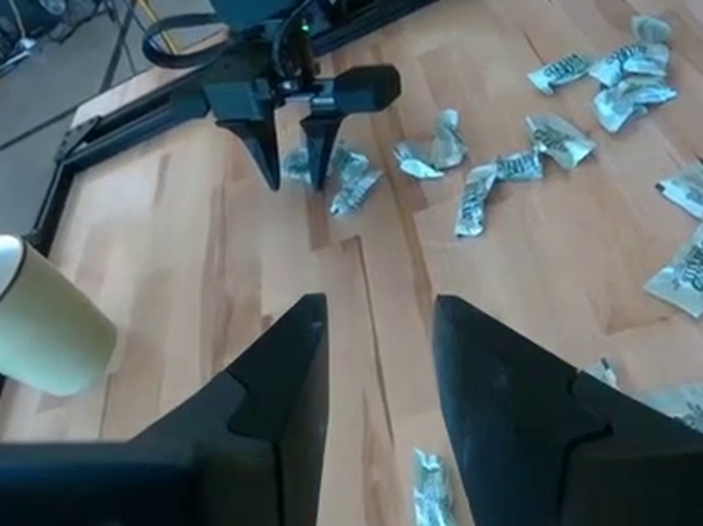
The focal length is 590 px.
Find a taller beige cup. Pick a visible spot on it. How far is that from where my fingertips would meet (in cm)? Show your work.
Where the fingertips would meet: pixel (383, 320), depth ≈ 11.0 cm
Taller beige cup: pixel (8, 313), depth ≈ 41.9 cm
Forward = object depth − fingertip depth = 41.9 − 11.0 = 30.9 cm
Right of the fingertips ≈ -23.8 cm
Down from the fingertips ≈ 4.9 cm
Distance = √(forward² + right² + down²) = √(30.9² + (-23.8)² + 4.9²) = 39.3 cm
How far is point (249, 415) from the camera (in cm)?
6.3
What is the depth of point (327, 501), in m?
0.336
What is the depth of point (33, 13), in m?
3.680
